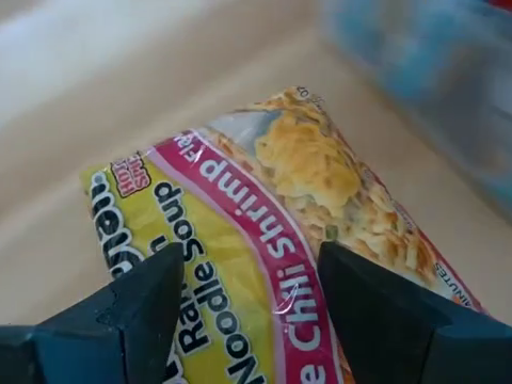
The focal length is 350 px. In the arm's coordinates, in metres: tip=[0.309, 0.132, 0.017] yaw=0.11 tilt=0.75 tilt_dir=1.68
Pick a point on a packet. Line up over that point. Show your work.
Packet: pixel (252, 188)
Going straight down, the gripper lands at: (248, 261)
Gap right in the picture: about 0.003 m
Gap up in the picture: about 0.027 m
Picture right, in the arm's axes = (cos(yaw), sin(yaw)) = (cos(0.11), sin(0.11)) = (0.994, 0.110)
Picture up, in the arm's axes = (-sin(yaw), cos(yaw)) = (-0.110, 0.994)
Move = gap right * picture right + gap up * picture up = 0.003 * (0.994, 0.110) + 0.027 * (-0.110, 0.994) = (0.000, 0.027) m
New position = tip + move = (0.309, 0.132) + (0.000, 0.027) = (0.309, 0.159) m
Length of the move = sqrt(0.000^2 + 0.027^2) = 0.027 m
Lined up before the move (within 0.02 m)? 0.027 >= 0.02, so no
